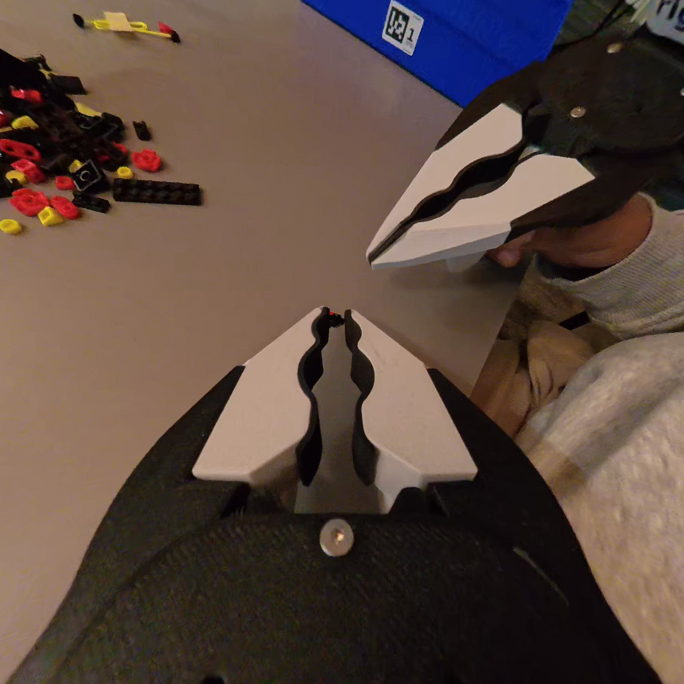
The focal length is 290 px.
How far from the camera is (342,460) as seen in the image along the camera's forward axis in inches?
6.09

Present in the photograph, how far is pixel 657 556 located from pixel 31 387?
0.268m

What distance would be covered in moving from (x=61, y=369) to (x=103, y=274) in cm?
5.5

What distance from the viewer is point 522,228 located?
0.420 ft

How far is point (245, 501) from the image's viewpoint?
0.201 feet

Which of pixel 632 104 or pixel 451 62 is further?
pixel 451 62

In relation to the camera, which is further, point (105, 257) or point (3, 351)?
point (105, 257)

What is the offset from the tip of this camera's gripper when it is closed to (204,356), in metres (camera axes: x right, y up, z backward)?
(-0.075, -0.022, -0.004)

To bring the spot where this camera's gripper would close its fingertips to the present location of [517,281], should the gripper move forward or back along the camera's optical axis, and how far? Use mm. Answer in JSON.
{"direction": "forward", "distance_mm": 94}

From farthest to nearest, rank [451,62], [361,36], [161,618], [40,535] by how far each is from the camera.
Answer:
[361,36], [451,62], [40,535], [161,618]

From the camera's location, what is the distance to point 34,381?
0.132 metres

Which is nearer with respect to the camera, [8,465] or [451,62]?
[8,465]

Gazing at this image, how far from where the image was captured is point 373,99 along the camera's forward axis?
296mm

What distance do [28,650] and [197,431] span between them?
11.8 centimetres

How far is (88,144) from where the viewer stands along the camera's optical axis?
6.99 inches

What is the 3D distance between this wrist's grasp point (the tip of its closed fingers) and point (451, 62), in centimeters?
35.1

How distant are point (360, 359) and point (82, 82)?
0.290 m

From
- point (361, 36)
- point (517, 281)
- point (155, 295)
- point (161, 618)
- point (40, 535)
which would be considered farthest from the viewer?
point (361, 36)

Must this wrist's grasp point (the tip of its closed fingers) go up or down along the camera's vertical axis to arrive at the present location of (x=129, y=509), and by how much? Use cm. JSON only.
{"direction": "down", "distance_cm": 4.8}

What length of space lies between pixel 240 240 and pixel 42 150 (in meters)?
0.125

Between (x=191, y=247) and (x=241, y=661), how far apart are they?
191 millimetres

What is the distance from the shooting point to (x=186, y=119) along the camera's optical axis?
219mm

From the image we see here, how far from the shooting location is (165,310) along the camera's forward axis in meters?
0.160

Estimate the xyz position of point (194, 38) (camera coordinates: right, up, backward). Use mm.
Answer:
(-132, 273, -258)

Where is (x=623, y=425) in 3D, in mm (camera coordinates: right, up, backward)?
(145, -43, -147)

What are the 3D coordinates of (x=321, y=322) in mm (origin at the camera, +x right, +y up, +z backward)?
(-9, 8, -125)

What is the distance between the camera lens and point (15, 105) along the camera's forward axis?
0.569ft
